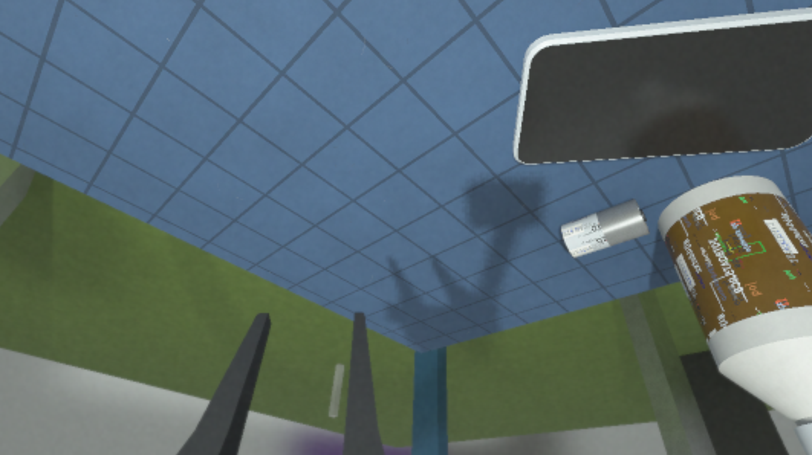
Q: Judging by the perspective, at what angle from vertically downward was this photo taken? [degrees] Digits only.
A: 51
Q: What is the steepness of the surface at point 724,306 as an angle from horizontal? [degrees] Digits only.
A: 90
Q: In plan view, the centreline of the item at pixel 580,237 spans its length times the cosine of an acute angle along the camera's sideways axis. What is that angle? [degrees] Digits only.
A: 39
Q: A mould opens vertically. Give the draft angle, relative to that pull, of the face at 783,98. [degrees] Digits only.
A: 90
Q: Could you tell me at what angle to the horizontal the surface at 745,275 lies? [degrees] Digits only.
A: 90
